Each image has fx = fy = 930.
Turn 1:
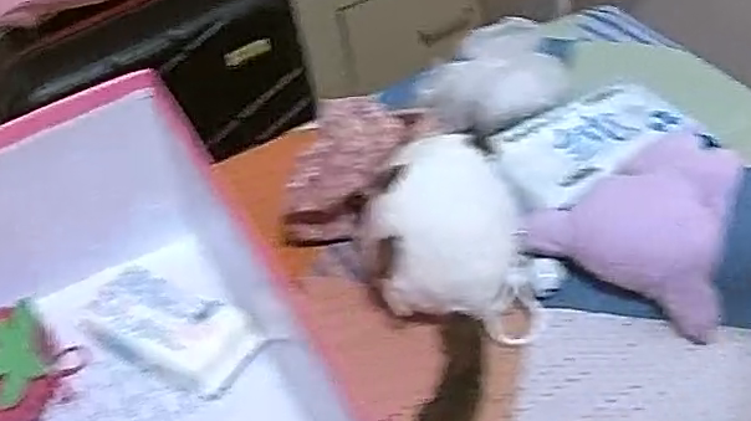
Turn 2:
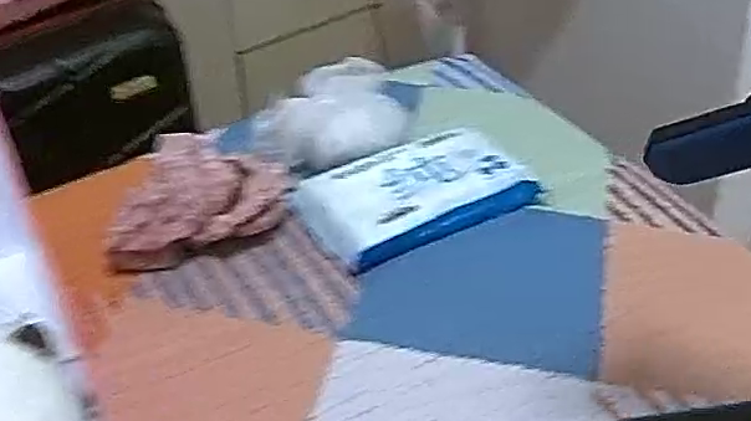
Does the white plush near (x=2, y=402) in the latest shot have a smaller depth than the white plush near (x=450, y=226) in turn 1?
Yes.
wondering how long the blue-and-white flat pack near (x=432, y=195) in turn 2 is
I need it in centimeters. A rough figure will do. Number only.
12
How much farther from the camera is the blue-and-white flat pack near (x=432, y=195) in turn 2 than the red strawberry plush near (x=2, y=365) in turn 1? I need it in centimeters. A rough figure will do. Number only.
9
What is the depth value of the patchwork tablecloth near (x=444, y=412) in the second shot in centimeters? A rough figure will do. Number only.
41
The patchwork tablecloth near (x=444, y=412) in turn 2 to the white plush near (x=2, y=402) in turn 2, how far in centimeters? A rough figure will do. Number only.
19
